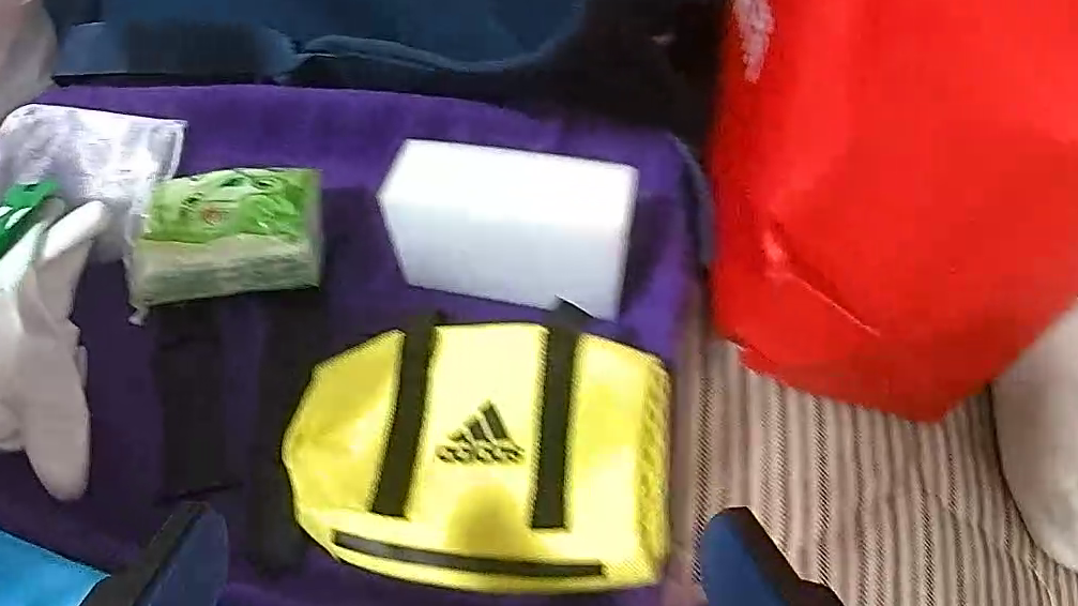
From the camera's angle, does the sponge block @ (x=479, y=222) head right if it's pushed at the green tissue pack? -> No.
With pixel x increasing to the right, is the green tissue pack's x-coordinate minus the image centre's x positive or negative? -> Negative.
